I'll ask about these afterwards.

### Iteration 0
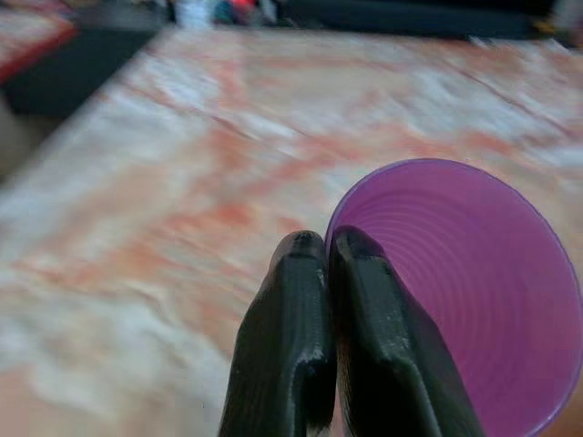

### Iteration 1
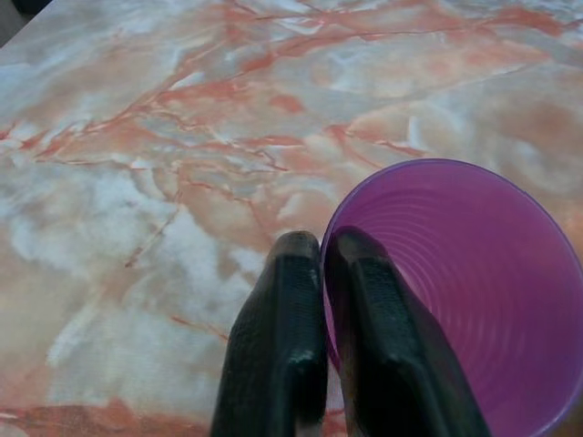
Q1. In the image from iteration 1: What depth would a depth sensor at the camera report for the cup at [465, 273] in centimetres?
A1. 13.5 centimetres

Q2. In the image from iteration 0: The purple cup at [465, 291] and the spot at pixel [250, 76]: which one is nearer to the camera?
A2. the purple cup at [465, 291]

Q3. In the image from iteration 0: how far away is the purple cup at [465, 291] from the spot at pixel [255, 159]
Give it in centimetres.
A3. 27.1 centimetres

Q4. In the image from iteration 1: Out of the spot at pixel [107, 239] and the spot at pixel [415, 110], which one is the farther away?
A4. the spot at pixel [415, 110]

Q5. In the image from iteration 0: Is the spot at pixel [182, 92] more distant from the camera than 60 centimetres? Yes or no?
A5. no

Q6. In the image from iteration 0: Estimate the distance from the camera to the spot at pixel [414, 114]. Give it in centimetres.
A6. 45.5 centimetres

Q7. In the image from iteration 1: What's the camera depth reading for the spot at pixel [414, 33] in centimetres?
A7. 33.3 centimetres

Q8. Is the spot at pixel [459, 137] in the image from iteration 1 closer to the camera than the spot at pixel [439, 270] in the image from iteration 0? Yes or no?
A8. no

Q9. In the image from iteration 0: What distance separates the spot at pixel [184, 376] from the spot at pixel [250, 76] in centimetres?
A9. 42.6 centimetres

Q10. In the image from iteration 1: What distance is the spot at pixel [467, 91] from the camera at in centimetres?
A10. 28.4 centimetres

